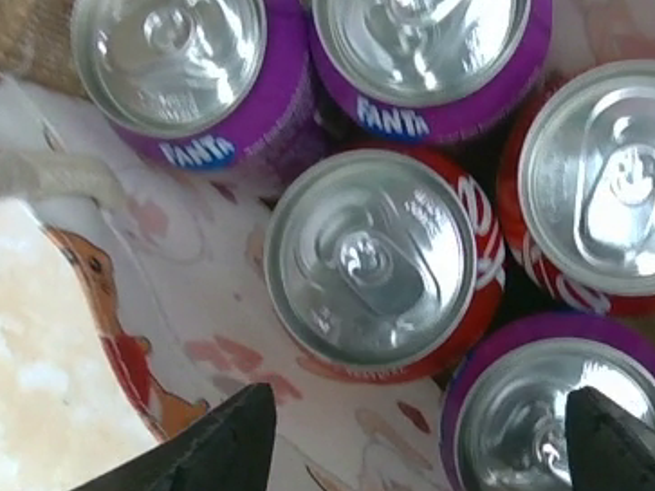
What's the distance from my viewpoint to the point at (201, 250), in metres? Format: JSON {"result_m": 0.204}
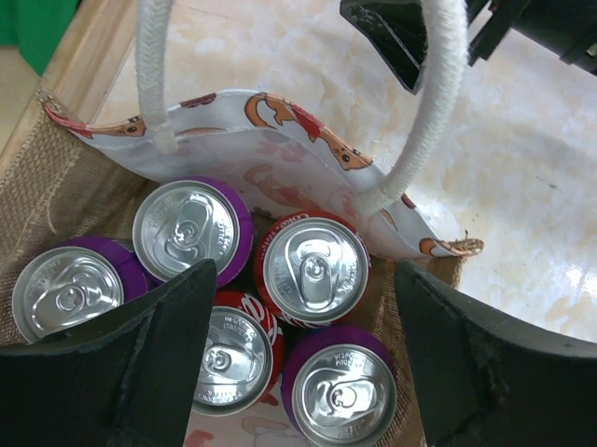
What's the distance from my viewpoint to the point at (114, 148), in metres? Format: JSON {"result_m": 0.173}
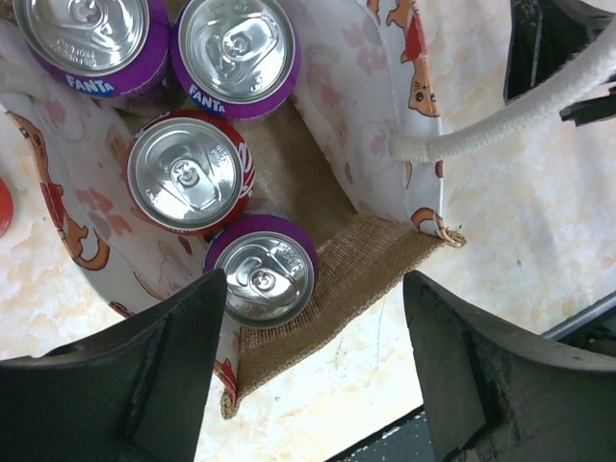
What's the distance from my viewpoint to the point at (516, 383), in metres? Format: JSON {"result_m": 0.065}
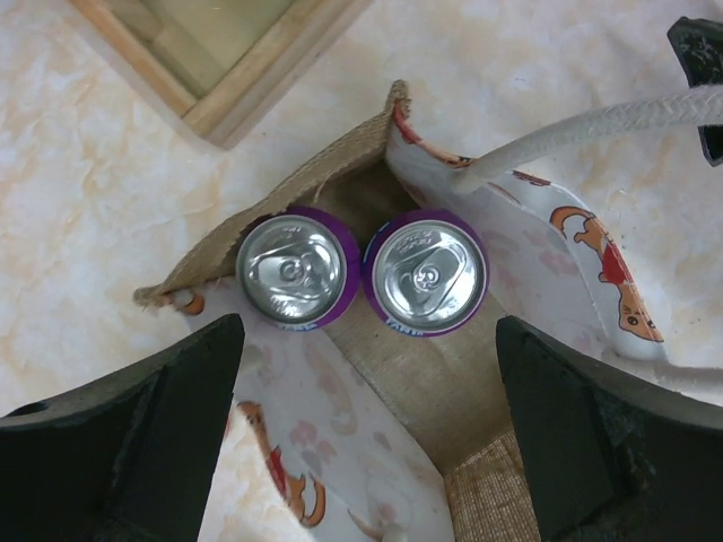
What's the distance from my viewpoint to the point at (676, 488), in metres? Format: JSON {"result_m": 0.062}
